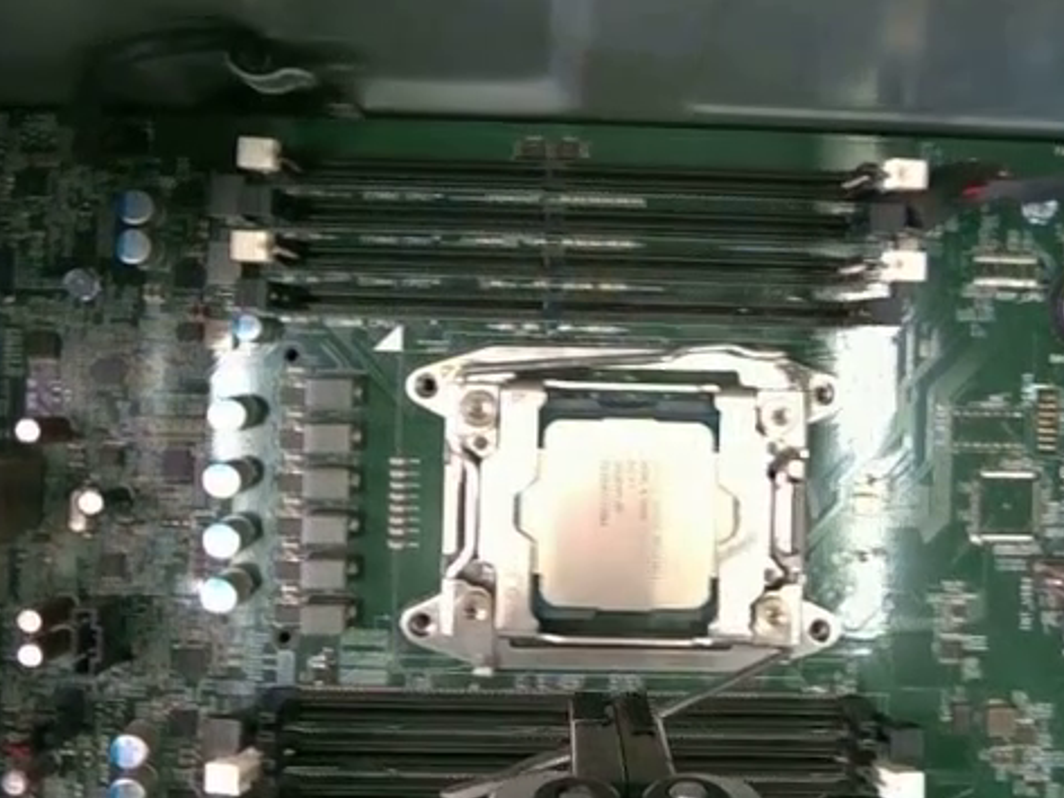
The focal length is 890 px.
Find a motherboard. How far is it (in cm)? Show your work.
Position in the image: (321, 445)
Edges: (537, 125), (537, 751)
Span in the image = 751 - 125 = 626 px
Real span ≈ 14.5 cm
Distance = focal length * real span / span in the image = 890 * 14.5 / 626 = 20.6 cm
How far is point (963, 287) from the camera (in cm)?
21.4
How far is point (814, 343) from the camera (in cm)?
21.2
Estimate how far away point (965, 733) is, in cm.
21.1
